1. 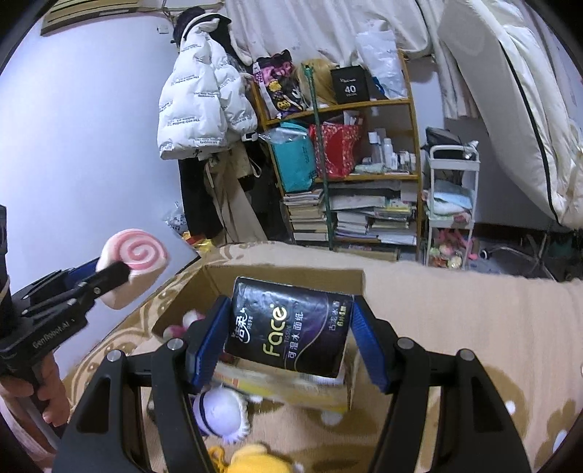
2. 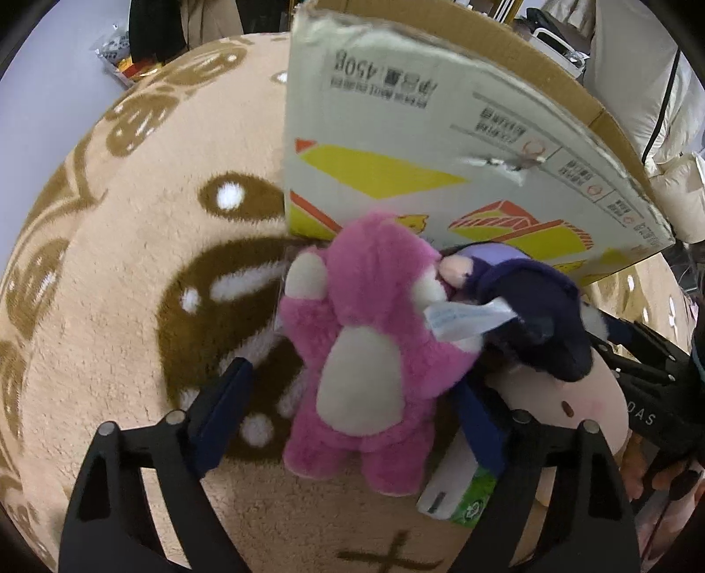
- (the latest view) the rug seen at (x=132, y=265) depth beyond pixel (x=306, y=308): 1.1 inches
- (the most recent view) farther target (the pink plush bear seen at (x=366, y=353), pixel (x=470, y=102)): the pink plush bear seen at (x=366, y=353)
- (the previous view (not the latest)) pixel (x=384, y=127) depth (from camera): 39.0 inches
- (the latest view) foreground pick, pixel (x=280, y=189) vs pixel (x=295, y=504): pixel (x=295, y=504)
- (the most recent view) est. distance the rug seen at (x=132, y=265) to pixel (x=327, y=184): 4.9 inches
